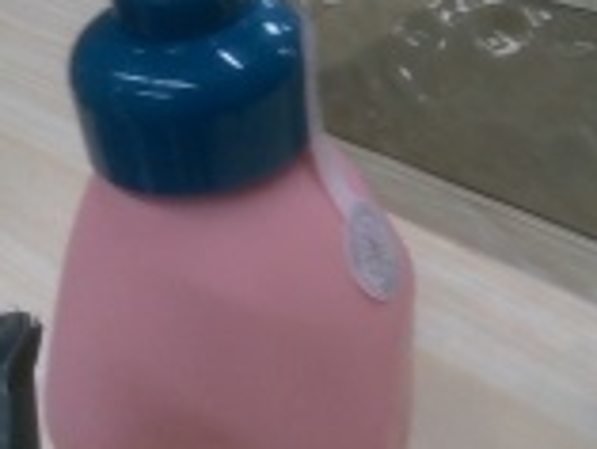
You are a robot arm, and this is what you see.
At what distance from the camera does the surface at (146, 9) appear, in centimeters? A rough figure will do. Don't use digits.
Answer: twelve centimetres
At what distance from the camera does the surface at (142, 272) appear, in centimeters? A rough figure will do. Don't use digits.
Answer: thirteen centimetres
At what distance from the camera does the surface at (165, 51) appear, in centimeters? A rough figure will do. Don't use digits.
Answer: twelve centimetres
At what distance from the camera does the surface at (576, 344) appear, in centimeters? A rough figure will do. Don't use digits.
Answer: twenty-four centimetres
